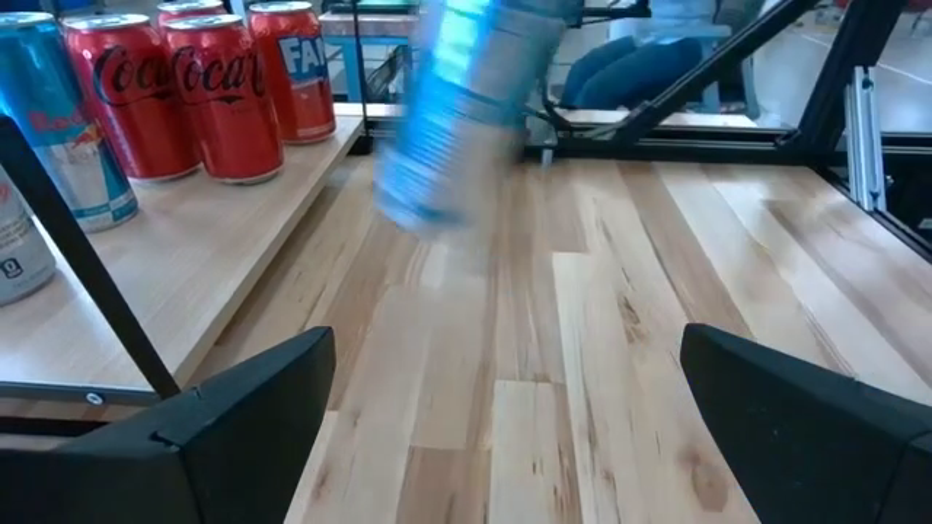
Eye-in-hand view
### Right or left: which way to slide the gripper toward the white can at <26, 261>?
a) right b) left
b)

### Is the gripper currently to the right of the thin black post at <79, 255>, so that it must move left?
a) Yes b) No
a)

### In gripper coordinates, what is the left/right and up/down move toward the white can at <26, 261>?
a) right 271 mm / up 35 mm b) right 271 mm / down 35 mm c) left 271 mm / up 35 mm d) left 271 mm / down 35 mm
d)

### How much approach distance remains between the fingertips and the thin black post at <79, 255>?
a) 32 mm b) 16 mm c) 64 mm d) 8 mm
c)

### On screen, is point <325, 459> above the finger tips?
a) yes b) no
b)

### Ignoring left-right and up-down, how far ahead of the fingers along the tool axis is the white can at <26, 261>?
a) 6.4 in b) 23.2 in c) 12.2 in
a)

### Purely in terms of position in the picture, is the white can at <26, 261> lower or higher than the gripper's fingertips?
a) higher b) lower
a)

